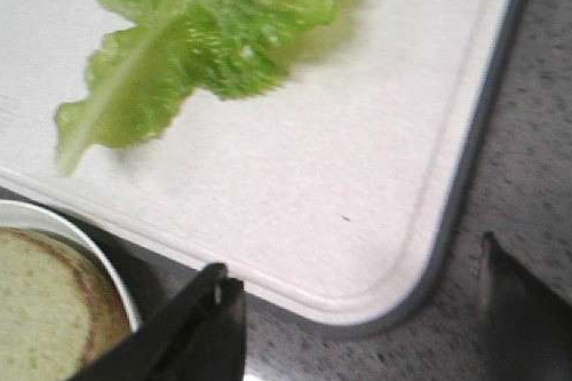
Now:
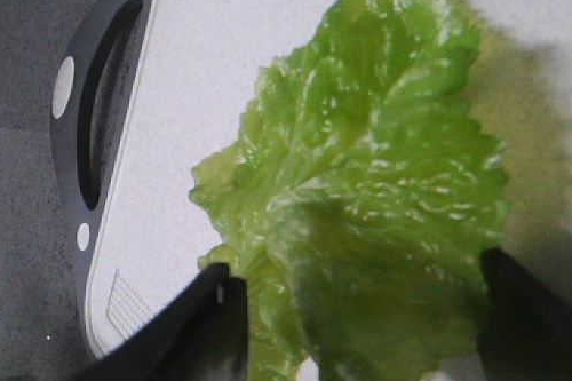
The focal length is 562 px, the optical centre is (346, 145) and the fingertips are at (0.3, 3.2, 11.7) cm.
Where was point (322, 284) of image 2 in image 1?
[243, 13]
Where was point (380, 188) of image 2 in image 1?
out of view
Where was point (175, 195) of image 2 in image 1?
[51, 15]
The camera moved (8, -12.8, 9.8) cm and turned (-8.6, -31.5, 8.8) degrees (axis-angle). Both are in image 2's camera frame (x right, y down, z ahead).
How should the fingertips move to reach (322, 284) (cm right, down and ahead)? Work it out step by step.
Match in image 1: (243, 13)
Lens distortion: small
With the camera's turn undone = (243, 13) rotated by (8.6, 31.5, -8.8) degrees = (536, -96)
Disparity in y = -96 - 284 = -380 px
Pixels from centre = -96 - 145 = -241 px
Depth = (focal length × move down - pixels from centre × move ahead) / disparity = (562 × (-12.8) - (-241) × 9.8) / (-380) = (-7193.6 - (-2361.8)) / (-380) = -4831.8 / (-380) = 12.7 cm
Right of the camera = (x - centre x) × depth / focal length = (322 - 346) × 12.7 / 562 = -0.5 cm
Down from the camera = (y - centre y) × depth / focal length = (284 - 145) × 12.7 / 562 = 3.1 cm
From the fingertips = (right, down, depth) - fingertips = (-0.5, 3.1, 12.7) - (0.3, 3.2, 11.7) = (-0.8, -0.1, 1.0) cm
Would closing now pinch that exact spot? maybe
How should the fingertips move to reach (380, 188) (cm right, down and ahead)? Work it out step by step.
Match in image 1: out of view, so can't triangulate
Estimated depth ≈ 12.5 cm
Right of the camera = (x - centre x) × depth / focal length = (380 - 346) × 12.5 / 562 = 0.8 cm
Down from the camera = (y - centre y) × depth / focal length = (188 - 145) × 12.5 / 562 = 1.0 cm
From the fingertips = (right, down, depth) - fingertips = (0.8, 1.0, 12.5) - (0.3, 3.2, 11.7) = (0.5, -2.2, 0.8) cm
Would closing now pinch that exact spot? no
